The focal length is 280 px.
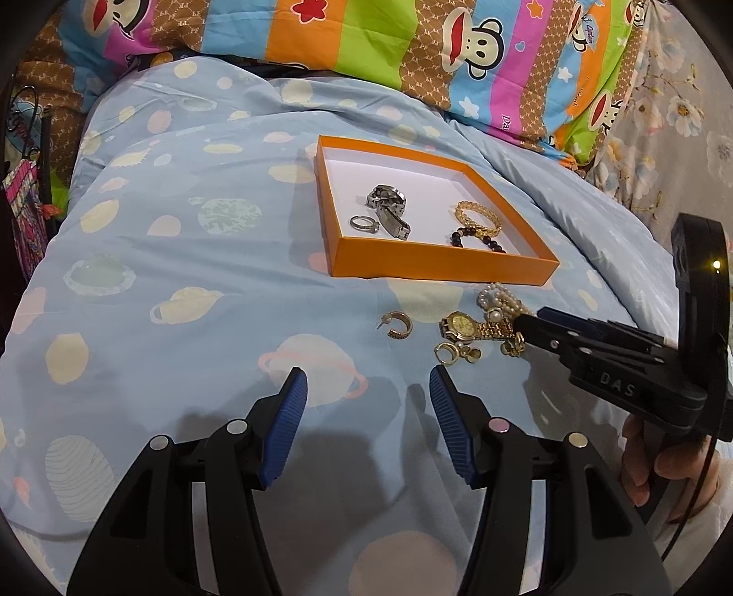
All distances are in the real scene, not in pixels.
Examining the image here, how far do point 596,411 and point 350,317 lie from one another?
0.204 meters

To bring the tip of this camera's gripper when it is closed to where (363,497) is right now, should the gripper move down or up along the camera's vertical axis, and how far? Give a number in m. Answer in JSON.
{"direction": "down", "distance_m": 0.048}

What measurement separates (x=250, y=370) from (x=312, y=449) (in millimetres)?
47

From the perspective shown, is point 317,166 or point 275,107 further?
point 275,107

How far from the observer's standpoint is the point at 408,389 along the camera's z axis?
0.451 ft

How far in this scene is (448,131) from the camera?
47.3cm

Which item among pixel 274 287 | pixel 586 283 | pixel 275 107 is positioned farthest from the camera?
pixel 275 107

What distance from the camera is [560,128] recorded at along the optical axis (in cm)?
69.9

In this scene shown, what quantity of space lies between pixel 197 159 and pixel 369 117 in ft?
0.922

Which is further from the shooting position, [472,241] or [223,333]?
[472,241]

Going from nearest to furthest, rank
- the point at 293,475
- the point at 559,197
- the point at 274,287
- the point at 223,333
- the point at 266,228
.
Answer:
the point at 293,475, the point at 223,333, the point at 274,287, the point at 266,228, the point at 559,197

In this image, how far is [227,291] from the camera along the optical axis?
5.85 inches

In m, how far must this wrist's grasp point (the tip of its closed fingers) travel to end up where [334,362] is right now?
0.017

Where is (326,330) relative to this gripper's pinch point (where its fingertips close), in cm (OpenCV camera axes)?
(-2.1, -1.8, 1.9)

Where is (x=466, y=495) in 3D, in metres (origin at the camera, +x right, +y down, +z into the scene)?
(0.047, 0.094, 0.104)

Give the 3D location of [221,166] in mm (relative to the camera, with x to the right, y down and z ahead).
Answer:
(-149, -135, 241)

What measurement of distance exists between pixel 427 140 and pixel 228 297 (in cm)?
42.2

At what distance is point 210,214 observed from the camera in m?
0.189

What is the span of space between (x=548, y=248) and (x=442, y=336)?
16.0 cm

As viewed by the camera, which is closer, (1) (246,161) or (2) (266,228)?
(2) (266,228)

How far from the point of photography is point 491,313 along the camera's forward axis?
18.3cm

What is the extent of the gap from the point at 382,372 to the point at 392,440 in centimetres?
3.6

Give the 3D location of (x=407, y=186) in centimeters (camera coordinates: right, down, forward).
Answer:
(4.7, -12.5, 30.0)

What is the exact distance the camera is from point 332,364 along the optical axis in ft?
0.449

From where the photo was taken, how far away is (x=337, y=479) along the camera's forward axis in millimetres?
100

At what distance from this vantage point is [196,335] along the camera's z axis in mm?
126

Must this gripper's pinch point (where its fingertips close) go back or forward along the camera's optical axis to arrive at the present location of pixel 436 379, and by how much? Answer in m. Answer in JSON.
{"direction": "back", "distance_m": 0.018}
